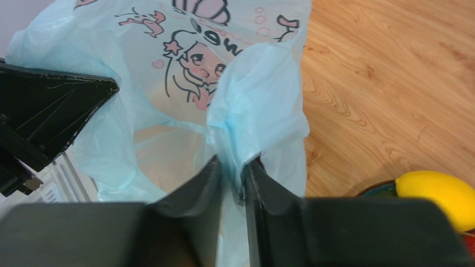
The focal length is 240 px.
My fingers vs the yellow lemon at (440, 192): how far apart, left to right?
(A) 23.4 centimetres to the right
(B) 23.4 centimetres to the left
A
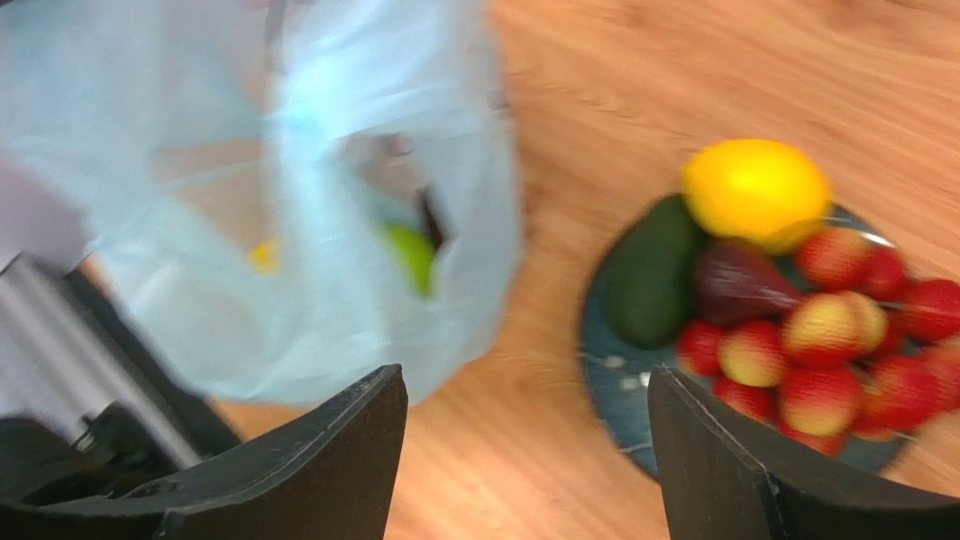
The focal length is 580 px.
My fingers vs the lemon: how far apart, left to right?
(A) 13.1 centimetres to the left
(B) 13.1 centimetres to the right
B
